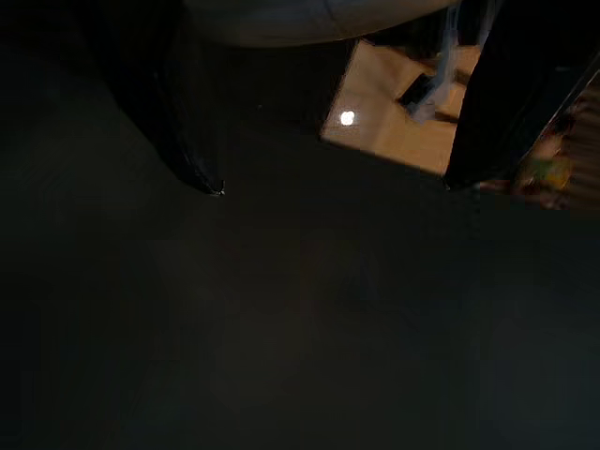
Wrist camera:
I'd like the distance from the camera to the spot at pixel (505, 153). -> The depth is 8.4 centimeters.
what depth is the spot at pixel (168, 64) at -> It's roughly 6.9 centimeters from the lens.
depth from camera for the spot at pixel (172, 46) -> Close to 6.9 centimeters.
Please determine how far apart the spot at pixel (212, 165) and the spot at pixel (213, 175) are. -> 0.3 centimeters
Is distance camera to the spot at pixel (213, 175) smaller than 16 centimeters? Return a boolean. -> true
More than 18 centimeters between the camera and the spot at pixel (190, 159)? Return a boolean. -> false
